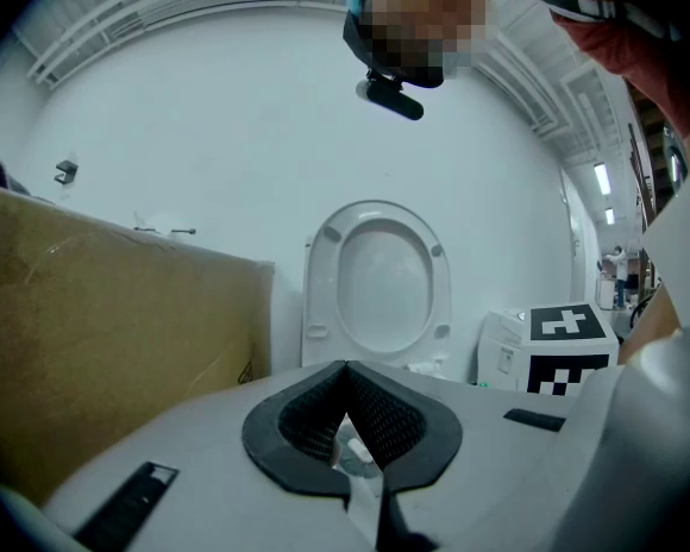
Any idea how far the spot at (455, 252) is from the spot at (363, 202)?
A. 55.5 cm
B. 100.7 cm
A
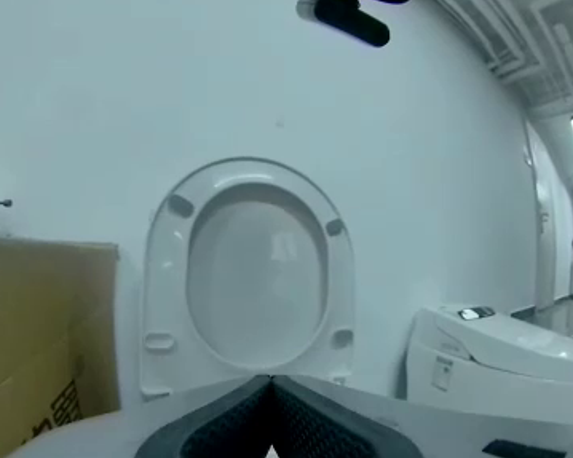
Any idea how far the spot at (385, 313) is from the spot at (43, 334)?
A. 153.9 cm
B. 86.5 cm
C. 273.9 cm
B
